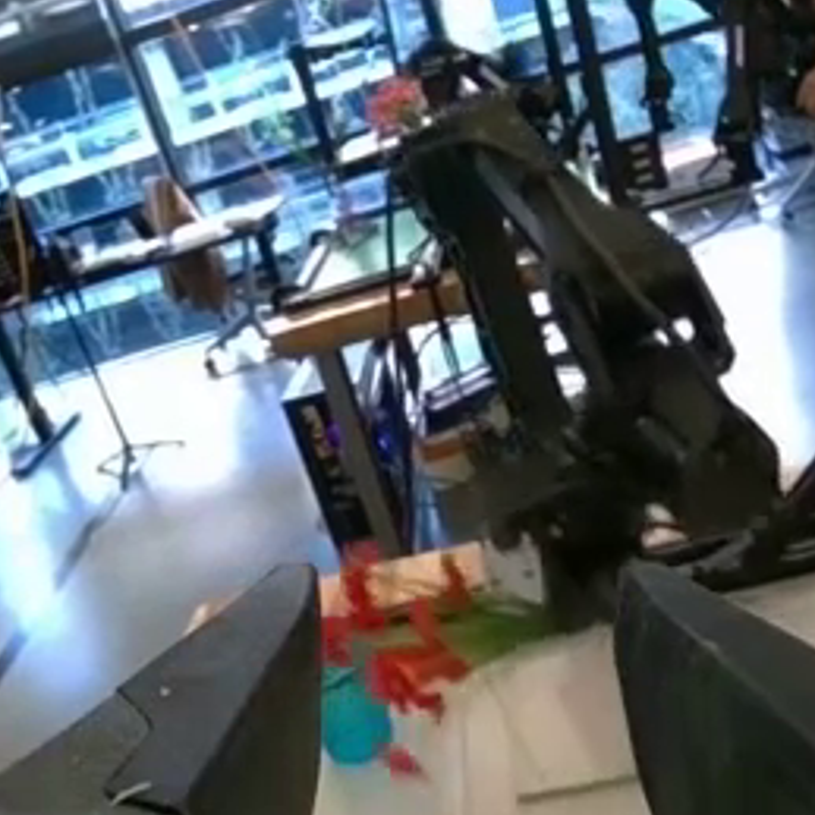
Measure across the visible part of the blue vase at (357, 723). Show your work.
True span: about 7.0 cm
Edges: (357, 671), (357, 763)
Span in the image = 763 - 671 = 92 px
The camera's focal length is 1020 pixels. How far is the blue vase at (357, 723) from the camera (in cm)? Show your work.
Depth = focal length * true span / span in the image = 1020 * 7.0 / 92 = 77.6 cm
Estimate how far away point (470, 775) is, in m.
0.712
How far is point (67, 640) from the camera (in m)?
3.058
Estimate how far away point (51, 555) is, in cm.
370.0
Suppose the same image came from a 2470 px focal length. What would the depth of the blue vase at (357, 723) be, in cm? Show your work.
Depth = focal length * true span / span in the image = 2470 * 7.0 / 92 = 187.9 cm
